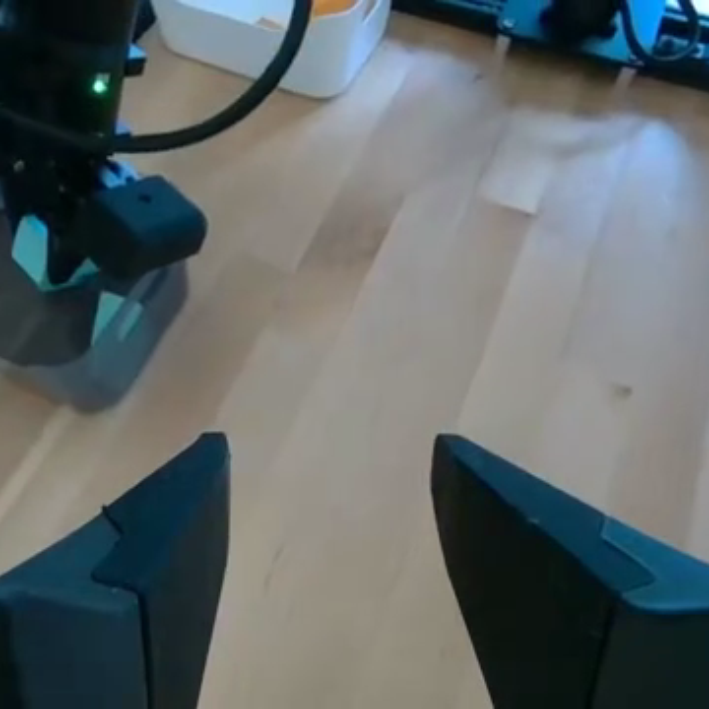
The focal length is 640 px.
<question>Report the distance the held teal block at (38, 251) lies ahead of the fingertips along the gripper's heading. Measure in mm. Digits only.</question>
<answer>304</answer>
